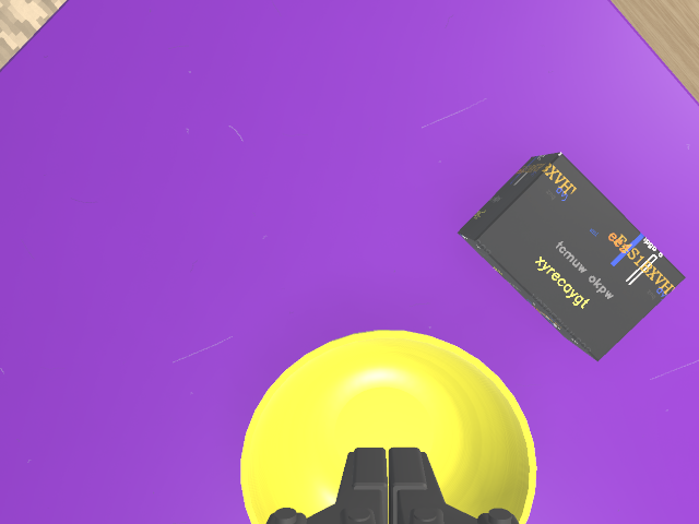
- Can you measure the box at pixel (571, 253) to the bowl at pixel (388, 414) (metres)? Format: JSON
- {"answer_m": 0.120}
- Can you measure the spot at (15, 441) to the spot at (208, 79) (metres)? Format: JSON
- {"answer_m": 0.209}
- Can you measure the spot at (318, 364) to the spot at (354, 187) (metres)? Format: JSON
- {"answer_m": 0.086}
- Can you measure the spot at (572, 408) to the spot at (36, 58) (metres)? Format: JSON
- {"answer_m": 0.313}
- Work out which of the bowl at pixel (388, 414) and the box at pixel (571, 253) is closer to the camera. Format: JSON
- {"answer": "box"}
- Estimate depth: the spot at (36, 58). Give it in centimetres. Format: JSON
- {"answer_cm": 29.8}
